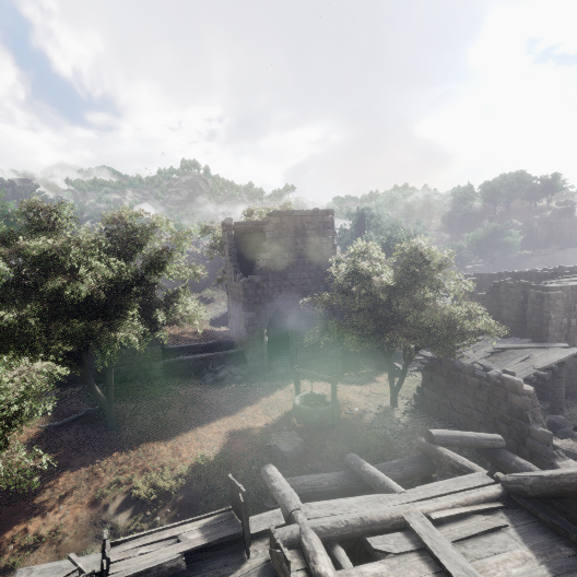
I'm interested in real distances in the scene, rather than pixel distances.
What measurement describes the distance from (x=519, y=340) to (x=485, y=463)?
9.31m

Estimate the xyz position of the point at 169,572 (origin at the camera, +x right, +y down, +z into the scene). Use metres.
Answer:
(-1.78, 4.23, 5.27)

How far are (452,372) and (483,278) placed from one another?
20619 millimetres

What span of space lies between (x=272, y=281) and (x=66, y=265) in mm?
11716

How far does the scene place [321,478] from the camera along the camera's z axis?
9152 millimetres

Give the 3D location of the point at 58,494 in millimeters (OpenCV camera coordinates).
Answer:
(-6924, 6188, 10483)

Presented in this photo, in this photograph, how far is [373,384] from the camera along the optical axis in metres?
20.2

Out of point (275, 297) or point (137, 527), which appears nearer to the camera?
point (137, 527)

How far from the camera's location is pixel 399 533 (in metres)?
6.42

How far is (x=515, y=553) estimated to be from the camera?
605cm

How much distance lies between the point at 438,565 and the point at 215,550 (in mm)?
3663

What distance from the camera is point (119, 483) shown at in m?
10.7

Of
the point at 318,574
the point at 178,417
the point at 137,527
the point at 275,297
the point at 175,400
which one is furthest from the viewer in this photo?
the point at 275,297

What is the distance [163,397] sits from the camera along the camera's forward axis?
16133 mm

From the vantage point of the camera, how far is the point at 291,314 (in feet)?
69.2

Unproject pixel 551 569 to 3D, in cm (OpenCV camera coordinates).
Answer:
(408, 439, 566)

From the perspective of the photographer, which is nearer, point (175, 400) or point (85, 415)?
point (85, 415)

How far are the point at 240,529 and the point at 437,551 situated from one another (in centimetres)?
327

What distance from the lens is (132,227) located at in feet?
44.4

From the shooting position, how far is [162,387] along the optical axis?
1724 centimetres

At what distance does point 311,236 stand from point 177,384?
1124cm

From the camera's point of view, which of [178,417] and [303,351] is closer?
[178,417]

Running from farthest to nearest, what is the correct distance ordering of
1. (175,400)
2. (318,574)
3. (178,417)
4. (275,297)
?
(275,297)
(175,400)
(178,417)
(318,574)
